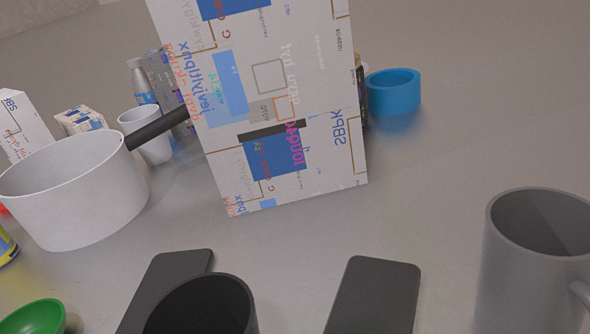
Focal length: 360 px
Can you tell how far the pot seen at [86, 195] is from the camera? Its depth is about 456 mm.
distance from camera to the cup seen at [156, 146]? About 620 mm from the camera.
What's the depth of the point at [250, 117] in this frame? I'd estimate 404 mm.
How far away does the point at [6, 193] sit from the point where this was shot? That's 491 mm.
Camera distance of the point at [372, 239]? 391 mm or so.
Depth to the point at [108, 232], please. Maybe 490 mm.
Say how far the point at [108, 232] is from the pot seen at [86, 195]. roughly 63 mm
